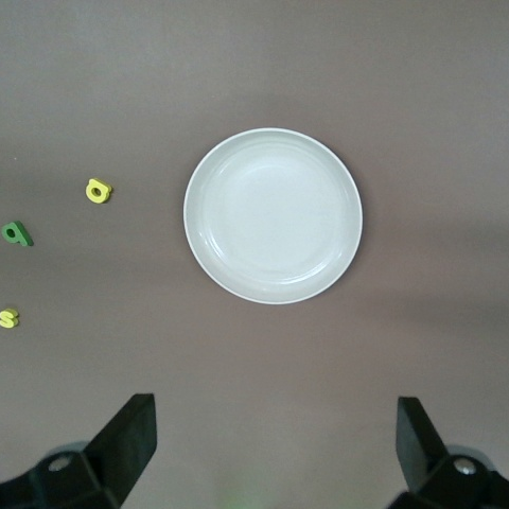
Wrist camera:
1. Gripper pointing at the plate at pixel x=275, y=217 with under 1.5 inches of offset from its axis? Yes or no?
no
2. Along the approach axis, how far is the plate ahead of the jaws in inches?
About 12.5 inches, forward only.
